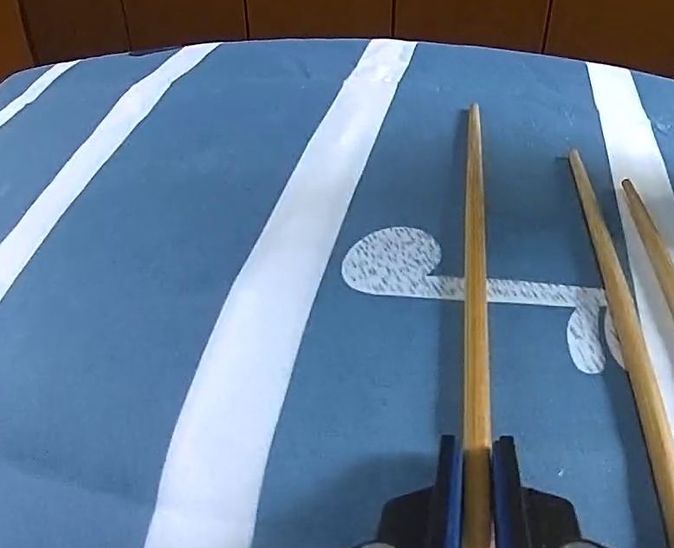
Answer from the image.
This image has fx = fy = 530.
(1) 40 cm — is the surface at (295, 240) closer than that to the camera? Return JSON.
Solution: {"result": true}
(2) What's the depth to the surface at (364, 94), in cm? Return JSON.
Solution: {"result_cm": 25.5}
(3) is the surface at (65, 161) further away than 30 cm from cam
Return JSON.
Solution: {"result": false}
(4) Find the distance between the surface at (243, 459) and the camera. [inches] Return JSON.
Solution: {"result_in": 5.1}
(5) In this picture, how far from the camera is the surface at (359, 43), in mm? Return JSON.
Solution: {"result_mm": 302}
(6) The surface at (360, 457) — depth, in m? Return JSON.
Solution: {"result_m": 0.126}
